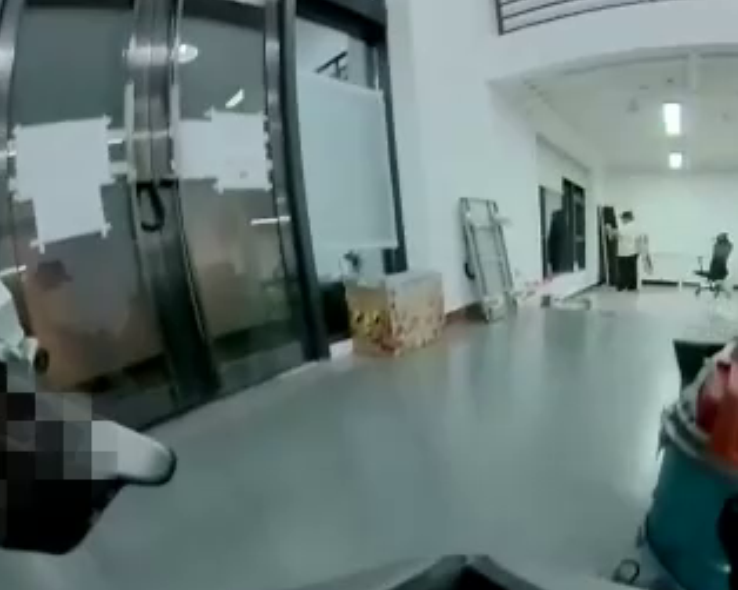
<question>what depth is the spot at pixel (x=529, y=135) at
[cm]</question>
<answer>It's roughly 440.1cm from the lens.</answer>
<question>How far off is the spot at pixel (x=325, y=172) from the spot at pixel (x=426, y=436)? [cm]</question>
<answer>The distance is about 210.5cm.</answer>
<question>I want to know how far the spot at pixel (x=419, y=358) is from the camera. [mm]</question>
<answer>Roughly 2270mm.</answer>
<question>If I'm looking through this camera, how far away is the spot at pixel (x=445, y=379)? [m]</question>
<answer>Maybe 1.794m.</answer>
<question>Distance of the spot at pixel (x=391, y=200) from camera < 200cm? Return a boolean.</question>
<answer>False</answer>
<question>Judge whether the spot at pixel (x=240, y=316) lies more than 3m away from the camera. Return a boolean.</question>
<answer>False</answer>
